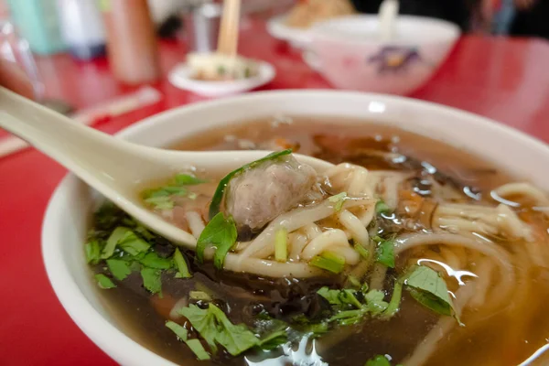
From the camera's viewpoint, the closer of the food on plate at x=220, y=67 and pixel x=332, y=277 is pixel x=332, y=277.
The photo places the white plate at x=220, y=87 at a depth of 26.0 inches.
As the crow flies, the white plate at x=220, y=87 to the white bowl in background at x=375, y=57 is 6.5 inches.
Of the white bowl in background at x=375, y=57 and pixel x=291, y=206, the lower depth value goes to pixel x=291, y=206.
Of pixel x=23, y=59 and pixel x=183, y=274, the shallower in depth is pixel x=183, y=274.
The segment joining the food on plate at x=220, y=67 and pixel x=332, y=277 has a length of 14.2 inches.
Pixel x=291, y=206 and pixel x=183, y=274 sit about 3.2 inches from each other.
